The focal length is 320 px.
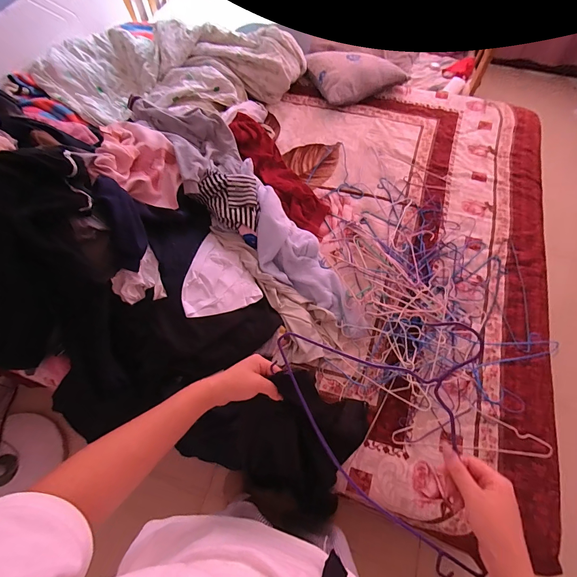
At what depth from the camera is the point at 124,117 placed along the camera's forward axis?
4.496 ft

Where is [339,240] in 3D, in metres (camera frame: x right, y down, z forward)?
(0.187, -0.174, 1.175)

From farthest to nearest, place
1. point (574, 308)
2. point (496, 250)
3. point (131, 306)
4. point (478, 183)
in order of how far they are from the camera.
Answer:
point (574, 308), point (478, 183), point (496, 250), point (131, 306)

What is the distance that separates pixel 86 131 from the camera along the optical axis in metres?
1.224

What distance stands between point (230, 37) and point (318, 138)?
0.618 meters

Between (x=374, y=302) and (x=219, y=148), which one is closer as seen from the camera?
(x=374, y=302)

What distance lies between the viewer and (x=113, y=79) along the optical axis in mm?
1467

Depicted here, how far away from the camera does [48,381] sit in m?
1.005

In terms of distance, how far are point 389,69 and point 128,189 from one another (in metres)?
1.363

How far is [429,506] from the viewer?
80.9 centimetres

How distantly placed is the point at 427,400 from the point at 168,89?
155.0cm

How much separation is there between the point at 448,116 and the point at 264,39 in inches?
36.44

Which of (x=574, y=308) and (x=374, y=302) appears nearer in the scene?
(x=374, y=302)

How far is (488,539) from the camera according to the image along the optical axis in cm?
35.6

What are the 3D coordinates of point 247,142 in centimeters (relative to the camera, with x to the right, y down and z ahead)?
(-16.0, -57.6, 126.7)

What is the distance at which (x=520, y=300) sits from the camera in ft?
3.517

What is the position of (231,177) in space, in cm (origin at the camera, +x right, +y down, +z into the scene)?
(-18.6, -36.4, 105.0)

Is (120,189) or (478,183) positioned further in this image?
(478,183)

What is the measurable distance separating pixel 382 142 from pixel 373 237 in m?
0.534

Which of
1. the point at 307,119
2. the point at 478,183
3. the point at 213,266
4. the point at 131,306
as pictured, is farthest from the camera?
the point at 307,119

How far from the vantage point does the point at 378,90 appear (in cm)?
158.7

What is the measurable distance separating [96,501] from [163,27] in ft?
5.855

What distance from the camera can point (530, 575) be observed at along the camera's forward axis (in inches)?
13.08
